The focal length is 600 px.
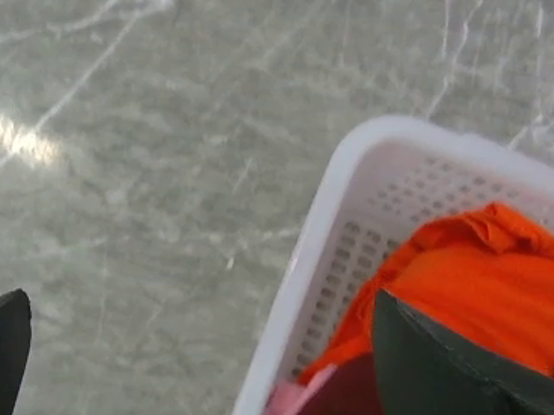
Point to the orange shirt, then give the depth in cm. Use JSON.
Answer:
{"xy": [486, 287], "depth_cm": 34.6}

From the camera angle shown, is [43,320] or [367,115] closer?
[43,320]

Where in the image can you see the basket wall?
[328, 239]

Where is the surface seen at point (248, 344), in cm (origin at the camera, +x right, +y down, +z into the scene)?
(-2.0, 9.2, 39.6)

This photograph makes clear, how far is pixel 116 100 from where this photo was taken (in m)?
0.39

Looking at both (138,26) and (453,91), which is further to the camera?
(453,91)

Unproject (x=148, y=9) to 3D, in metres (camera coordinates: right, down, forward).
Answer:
(-0.087, -0.134, 0.401)

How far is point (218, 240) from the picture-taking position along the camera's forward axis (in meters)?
0.40

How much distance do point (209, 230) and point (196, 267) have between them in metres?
0.03

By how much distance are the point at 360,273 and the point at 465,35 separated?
19.1 centimetres

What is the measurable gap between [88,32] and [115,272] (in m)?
0.16

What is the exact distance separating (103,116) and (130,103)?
2.0cm

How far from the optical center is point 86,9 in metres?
0.39

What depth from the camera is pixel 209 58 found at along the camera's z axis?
1.336 feet

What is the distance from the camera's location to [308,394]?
0.33m

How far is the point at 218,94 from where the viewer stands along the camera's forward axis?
0.41m

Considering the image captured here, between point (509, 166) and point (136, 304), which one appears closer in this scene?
point (509, 166)

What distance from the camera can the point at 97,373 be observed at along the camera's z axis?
37.4 centimetres

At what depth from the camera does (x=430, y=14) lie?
0.44 metres
